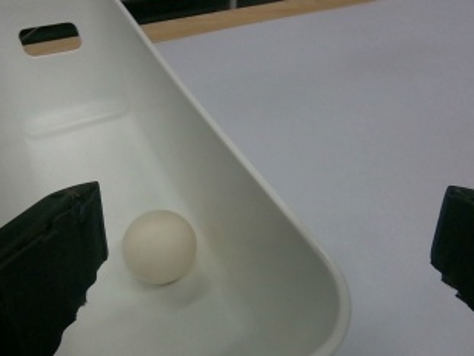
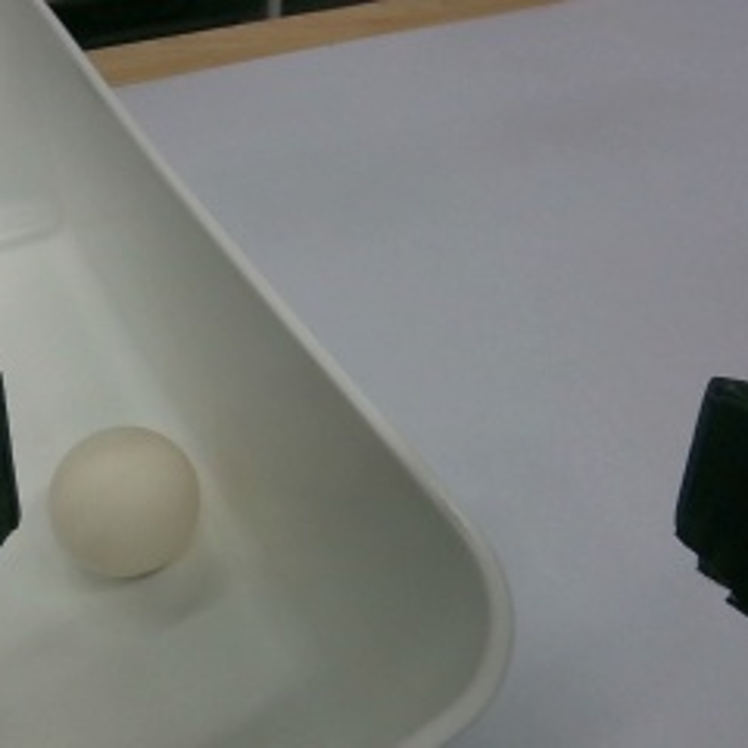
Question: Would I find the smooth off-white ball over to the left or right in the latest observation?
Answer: Left

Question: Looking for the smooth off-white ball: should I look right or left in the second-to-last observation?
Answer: Left

